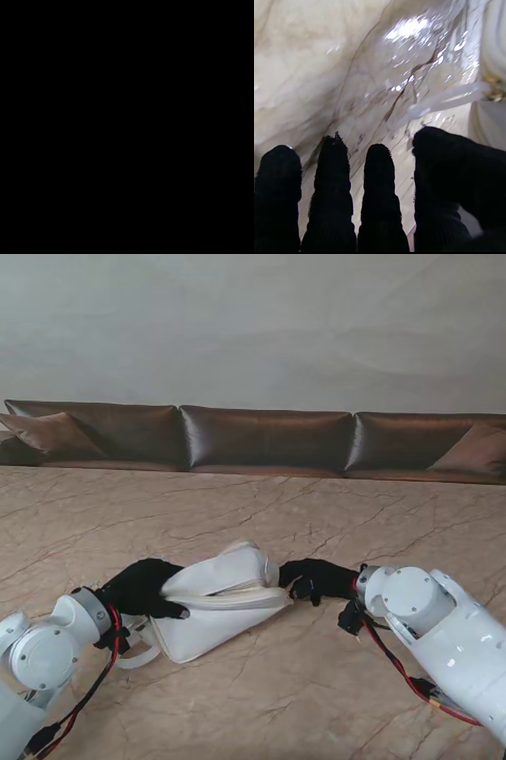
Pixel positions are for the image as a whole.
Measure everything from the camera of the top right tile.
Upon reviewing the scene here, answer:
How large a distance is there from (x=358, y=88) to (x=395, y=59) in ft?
0.14

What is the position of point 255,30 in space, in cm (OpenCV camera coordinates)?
(-4.8, -3.7, 9.0)

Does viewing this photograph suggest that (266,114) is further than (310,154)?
No

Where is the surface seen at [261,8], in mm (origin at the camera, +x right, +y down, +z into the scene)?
(-45, -44, 88)

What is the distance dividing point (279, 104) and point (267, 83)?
0.51 inches

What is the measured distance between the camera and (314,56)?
0.12m

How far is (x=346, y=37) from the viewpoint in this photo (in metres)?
0.13

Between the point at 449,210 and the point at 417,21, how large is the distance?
14.1 centimetres

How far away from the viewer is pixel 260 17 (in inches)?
3.51

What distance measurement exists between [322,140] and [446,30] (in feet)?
0.54

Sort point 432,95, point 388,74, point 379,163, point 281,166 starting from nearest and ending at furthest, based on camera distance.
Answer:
1. point 281,166
2. point 379,163
3. point 388,74
4. point 432,95

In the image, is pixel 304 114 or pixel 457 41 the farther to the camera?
pixel 457 41

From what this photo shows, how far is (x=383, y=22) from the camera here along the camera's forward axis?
15.1cm

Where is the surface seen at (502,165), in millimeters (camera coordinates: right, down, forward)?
(36, 12, 71)

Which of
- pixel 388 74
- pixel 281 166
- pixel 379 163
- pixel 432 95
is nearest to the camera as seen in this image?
pixel 281 166

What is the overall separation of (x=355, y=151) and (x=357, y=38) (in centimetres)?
8.4

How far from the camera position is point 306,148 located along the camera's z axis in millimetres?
138

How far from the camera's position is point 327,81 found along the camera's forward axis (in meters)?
0.13

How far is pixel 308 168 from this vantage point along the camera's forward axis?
0.480 ft

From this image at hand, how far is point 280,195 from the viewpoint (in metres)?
0.09

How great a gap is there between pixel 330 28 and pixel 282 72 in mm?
34

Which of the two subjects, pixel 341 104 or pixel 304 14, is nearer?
pixel 304 14

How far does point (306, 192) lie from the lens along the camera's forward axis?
0.15m
